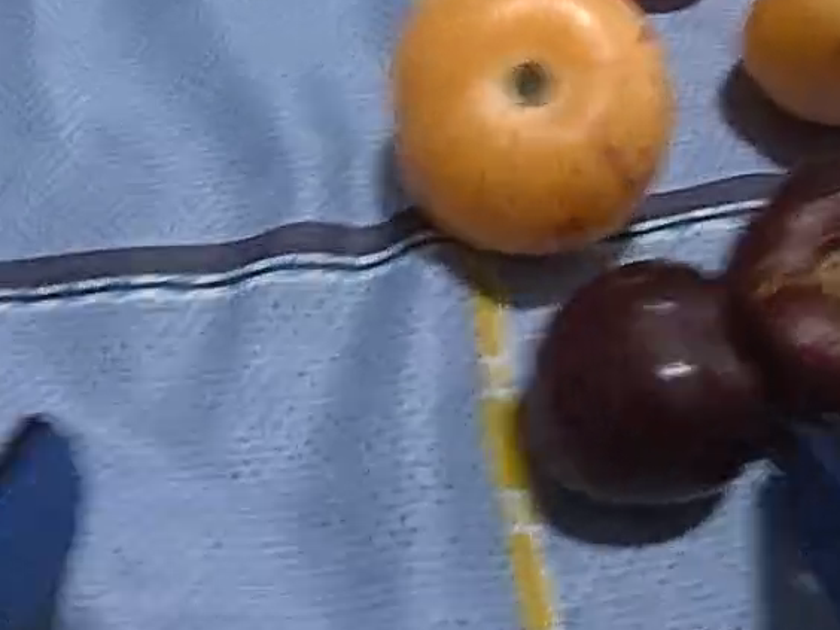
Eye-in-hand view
What gripper opening do I need for the dark purple fruit at x=644, y=404?
3.0 centimetres
